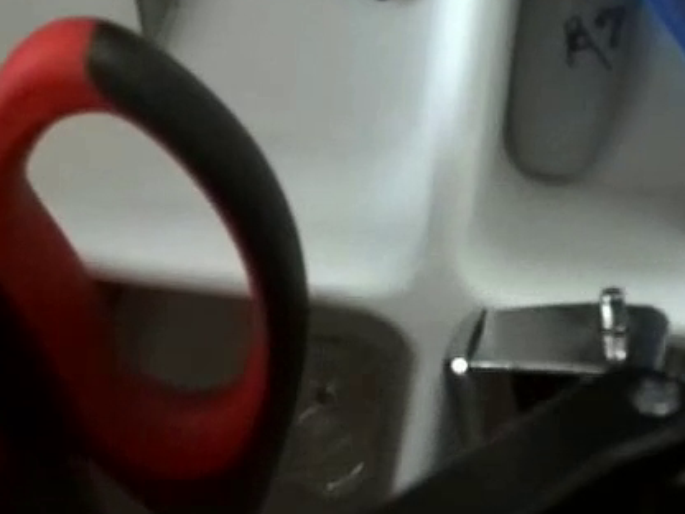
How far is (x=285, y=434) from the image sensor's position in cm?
18.9

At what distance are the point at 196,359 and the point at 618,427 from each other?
3.87 inches

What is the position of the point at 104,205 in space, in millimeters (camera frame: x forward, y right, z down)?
(190, -34, -8)

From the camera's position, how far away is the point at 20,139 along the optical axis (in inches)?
6.19

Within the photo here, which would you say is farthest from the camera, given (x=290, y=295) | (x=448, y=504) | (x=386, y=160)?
(x=386, y=160)

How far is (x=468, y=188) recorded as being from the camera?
188mm

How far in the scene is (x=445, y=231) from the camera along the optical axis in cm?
18.8

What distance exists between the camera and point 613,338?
0.17 meters

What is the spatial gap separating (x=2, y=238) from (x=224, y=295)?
1.33 inches

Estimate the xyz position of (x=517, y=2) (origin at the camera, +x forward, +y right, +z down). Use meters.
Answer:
(0.186, 0.027, -0.040)

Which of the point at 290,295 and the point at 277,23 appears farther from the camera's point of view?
the point at 277,23

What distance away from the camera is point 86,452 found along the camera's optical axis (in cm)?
19.6

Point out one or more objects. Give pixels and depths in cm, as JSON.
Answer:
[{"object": "white utensil tray", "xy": [455, 129], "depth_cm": 18.5}]

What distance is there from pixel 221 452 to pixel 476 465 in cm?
8.7

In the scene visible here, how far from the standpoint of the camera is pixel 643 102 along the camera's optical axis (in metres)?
0.20

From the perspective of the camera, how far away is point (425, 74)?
0.20 meters

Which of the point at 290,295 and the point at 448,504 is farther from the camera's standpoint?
the point at 290,295

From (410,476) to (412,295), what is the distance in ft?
0.11
